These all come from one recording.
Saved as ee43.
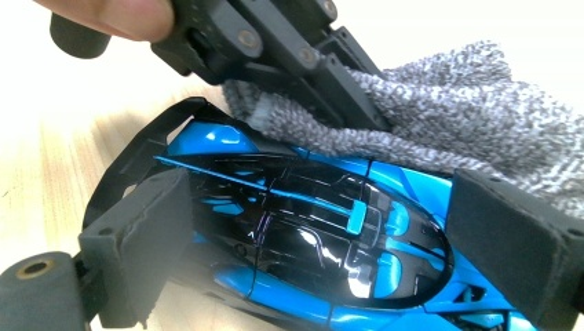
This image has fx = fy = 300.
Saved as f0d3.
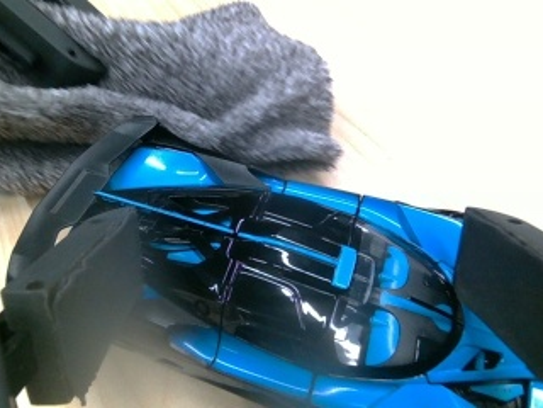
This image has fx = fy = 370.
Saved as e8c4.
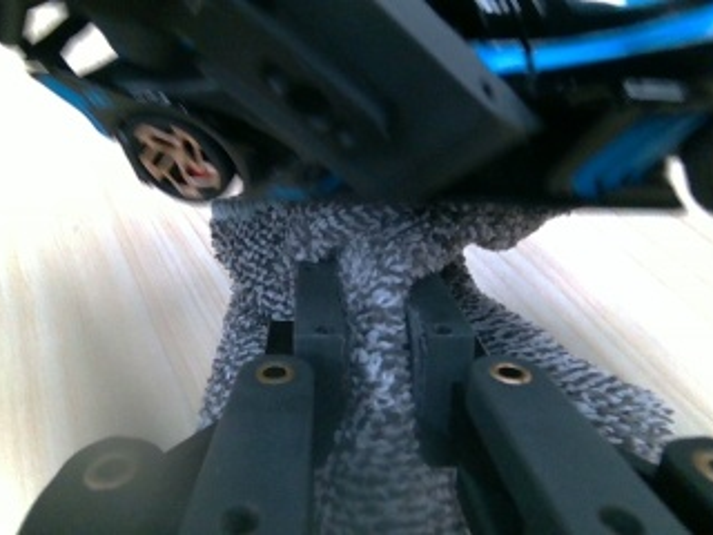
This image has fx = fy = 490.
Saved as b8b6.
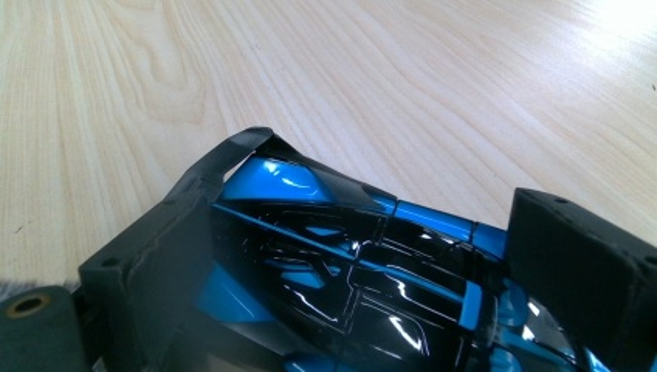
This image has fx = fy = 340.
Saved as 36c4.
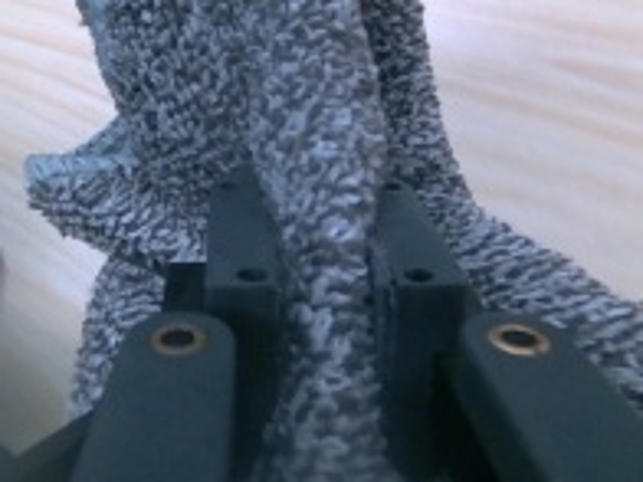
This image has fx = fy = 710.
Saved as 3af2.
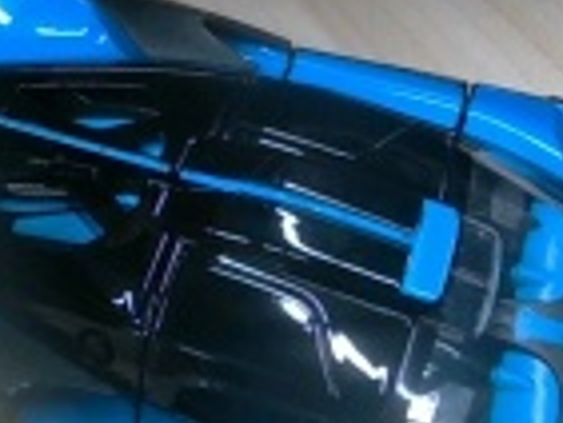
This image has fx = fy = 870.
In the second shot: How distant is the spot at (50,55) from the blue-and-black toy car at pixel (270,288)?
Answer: My estimate is 4.1 inches.
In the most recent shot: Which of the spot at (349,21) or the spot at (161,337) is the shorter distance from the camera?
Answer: The spot at (161,337) is in front.
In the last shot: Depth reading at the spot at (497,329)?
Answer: That's 3.8 inches.
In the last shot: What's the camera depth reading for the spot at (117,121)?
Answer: Around 4.1 inches.
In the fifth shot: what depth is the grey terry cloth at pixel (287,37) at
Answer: Somewhere near 3.7 inches.
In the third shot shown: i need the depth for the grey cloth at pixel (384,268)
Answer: Somewhere near 3.5 inches.
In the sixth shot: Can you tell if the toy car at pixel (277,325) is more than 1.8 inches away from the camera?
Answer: Yes.
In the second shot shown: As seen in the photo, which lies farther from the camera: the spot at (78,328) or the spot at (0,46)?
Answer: The spot at (0,46) is the farther one.
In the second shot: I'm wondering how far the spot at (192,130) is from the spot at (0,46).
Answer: Around 2.8 inches, point to point.
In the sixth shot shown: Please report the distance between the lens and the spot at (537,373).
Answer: Its depth is about 3.8 inches.
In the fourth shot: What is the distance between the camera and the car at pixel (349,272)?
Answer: Maybe 3.1 inches.
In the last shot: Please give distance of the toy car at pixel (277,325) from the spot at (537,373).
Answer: Around 1.1 inches.
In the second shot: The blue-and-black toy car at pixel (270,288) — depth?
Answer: Its depth is about 3.6 inches.
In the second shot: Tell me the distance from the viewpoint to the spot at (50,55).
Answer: It's 4.7 inches away.
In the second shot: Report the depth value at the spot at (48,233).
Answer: The camera is 3.8 inches from the spot at (48,233).
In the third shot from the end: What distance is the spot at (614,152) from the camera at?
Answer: Depth: 5.6 inches.
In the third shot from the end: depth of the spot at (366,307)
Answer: Depth: 2.9 inches.
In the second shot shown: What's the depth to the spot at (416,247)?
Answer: About 4.2 inches.
